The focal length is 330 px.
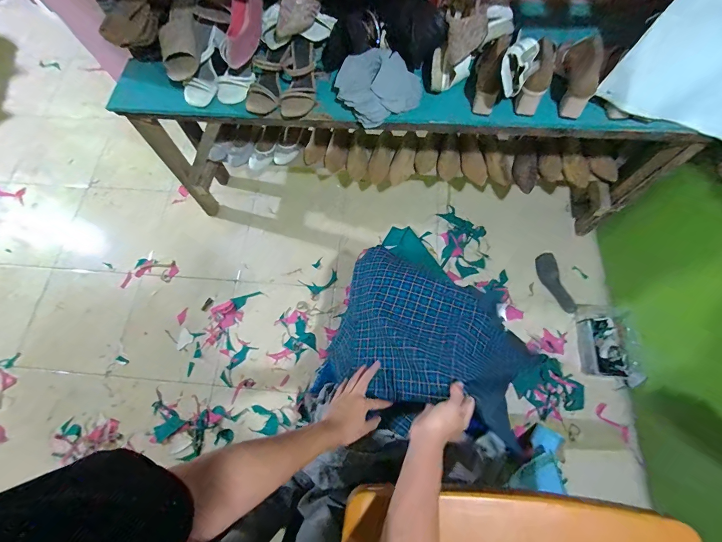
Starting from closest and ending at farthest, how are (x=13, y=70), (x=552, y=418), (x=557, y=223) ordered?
(x=552, y=418) → (x=557, y=223) → (x=13, y=70)

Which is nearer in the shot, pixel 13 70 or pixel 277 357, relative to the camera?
pixel 277 357

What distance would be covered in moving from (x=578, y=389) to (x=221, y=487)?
48.15 inches

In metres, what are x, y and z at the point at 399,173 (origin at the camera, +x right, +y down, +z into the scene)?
(0.142, -0.352, 1.203)

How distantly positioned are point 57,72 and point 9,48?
0.18 metres

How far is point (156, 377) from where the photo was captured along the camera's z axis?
1.22 meters

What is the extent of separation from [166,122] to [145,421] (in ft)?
3.21

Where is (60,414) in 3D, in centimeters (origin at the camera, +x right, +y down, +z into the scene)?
(-106.9, 51.0, 120.1)

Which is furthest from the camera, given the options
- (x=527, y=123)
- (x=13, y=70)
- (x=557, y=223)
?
(x=13, y=70)

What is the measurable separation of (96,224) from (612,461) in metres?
2.21

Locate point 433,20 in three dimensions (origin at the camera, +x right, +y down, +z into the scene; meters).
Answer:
(0.166, -0.573, 0.761)

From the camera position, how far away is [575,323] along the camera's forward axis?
1196 millimetres

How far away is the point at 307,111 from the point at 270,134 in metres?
0.42

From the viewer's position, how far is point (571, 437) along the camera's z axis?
1.10 metres

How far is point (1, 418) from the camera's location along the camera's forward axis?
1182mm

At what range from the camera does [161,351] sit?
1.26m

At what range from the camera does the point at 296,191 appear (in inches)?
58.02

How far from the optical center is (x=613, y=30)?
80.6cm

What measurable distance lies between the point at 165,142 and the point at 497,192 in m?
1.26

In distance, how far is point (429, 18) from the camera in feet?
2.49

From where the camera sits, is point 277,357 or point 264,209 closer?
point 277,357

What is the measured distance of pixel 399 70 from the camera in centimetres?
79.3

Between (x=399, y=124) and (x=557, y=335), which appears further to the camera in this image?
(x=557, y=335)
